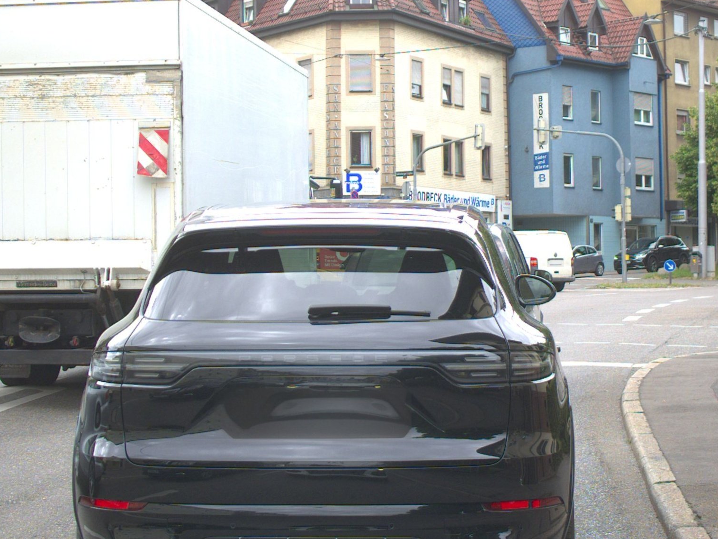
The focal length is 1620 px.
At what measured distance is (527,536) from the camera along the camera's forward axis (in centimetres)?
580

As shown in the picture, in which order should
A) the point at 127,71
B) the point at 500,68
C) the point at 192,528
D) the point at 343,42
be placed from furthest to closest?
1. the point at 500,68
2. the point at 343,42
3. the point at 127,71
4. the point at 192,528

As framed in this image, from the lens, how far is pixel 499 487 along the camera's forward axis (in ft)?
18.4

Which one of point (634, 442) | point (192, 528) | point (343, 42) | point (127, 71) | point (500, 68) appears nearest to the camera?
point (192, 528)

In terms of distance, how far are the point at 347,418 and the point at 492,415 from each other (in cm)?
52

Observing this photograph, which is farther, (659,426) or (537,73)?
(537,73)

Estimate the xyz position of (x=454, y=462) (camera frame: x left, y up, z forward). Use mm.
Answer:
(-339, -681, 5759)

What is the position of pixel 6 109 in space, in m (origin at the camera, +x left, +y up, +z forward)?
(2.94, 1.32, 13.54)

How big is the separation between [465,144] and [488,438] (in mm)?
68440

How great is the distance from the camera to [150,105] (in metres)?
13.4

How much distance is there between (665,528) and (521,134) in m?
70.9

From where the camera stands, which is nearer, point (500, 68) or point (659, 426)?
point (659, 426)

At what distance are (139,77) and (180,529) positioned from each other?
8.19 meters

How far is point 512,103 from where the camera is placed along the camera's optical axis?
255 ft

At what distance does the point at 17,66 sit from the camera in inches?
534

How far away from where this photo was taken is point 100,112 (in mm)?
13408

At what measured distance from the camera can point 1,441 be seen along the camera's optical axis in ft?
39.3

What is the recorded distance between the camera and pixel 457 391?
19.2 ft

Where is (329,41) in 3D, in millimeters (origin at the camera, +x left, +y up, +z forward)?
(1283, 9726, 69893)

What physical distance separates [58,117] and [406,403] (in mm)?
8377

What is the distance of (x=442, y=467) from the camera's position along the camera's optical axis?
5.69 metres

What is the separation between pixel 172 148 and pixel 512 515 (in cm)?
809

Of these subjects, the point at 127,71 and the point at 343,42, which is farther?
the point at 343,42
